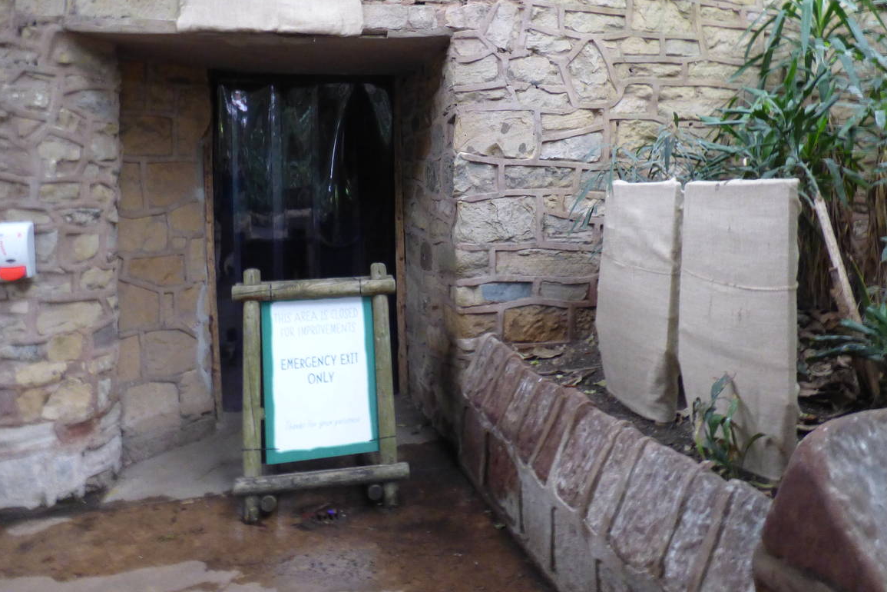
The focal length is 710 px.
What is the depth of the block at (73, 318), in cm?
301.8
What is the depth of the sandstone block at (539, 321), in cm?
372.9
